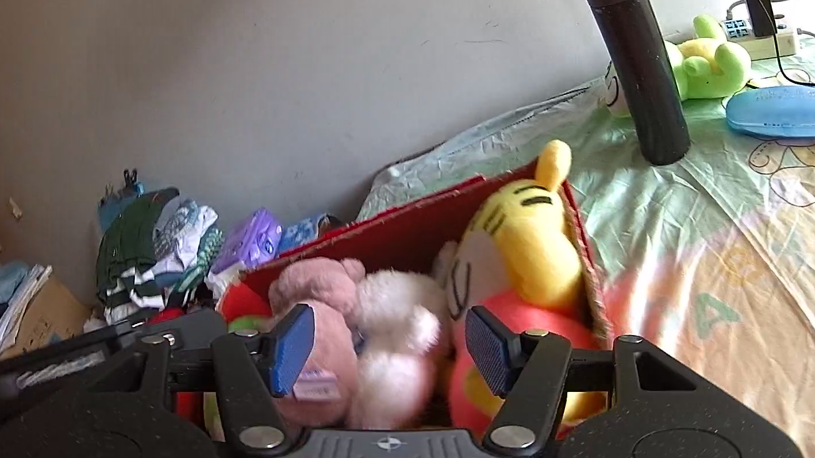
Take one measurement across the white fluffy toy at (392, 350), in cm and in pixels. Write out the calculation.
Actual size ≈ 4.3 cm
Endpoints: (363, 348), (443, 354)
Apparent size = √((443 − 363)² + (354 − 348)²) = 80 px
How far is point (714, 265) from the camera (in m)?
0.259
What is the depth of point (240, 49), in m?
0.685
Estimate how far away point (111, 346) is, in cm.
13.3
